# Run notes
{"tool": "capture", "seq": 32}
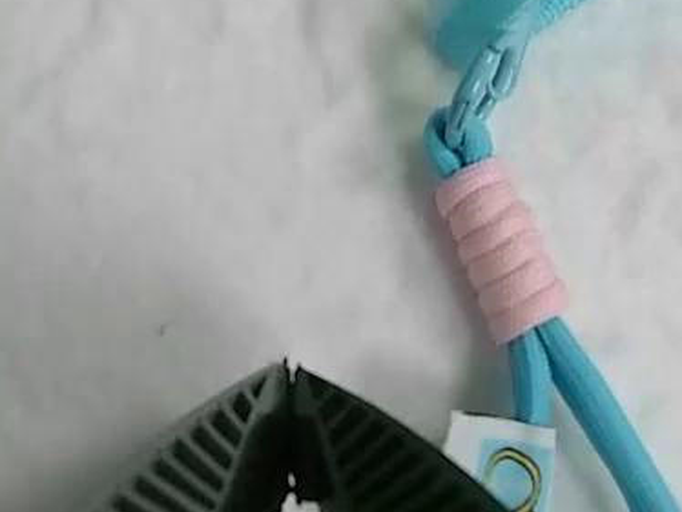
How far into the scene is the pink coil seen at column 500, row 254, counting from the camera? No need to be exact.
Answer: around 16 centimeters
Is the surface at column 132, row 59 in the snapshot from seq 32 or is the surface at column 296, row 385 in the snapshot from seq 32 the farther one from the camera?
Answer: the surface at column 132, row 59 in the snapshot from seq 32
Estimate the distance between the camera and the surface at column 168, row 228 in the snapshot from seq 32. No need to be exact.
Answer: around 16 centimeters
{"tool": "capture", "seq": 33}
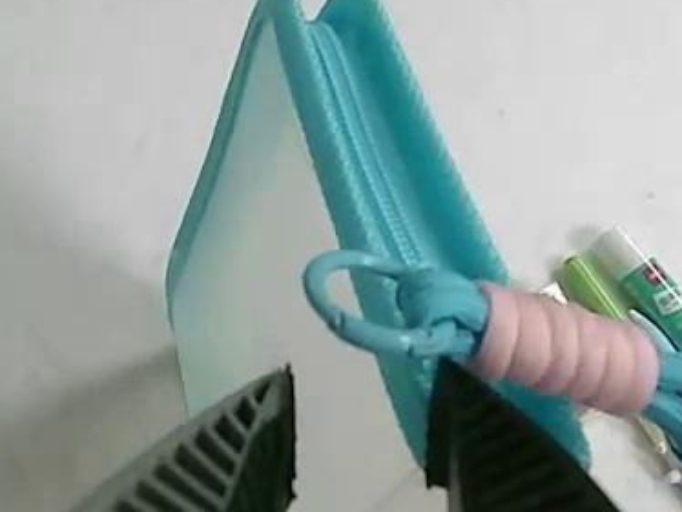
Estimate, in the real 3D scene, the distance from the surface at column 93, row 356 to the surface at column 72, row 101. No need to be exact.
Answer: around 12 centimeters
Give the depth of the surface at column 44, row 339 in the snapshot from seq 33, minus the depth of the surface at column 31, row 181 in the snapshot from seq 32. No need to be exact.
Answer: 15 centimeters
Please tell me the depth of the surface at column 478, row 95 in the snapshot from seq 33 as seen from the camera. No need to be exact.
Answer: around 39 centimeters
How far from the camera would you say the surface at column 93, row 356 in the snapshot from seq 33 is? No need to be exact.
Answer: around 31 centimeters
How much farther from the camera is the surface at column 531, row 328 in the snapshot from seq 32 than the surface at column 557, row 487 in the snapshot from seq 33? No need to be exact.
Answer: 6 centimeters
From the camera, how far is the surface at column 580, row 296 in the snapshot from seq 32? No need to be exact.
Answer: around 17 centimeters
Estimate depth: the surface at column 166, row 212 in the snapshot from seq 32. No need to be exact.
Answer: around 16 centimeters
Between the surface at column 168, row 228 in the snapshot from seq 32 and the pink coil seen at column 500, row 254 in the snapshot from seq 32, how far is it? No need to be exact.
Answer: around 6 centimeters
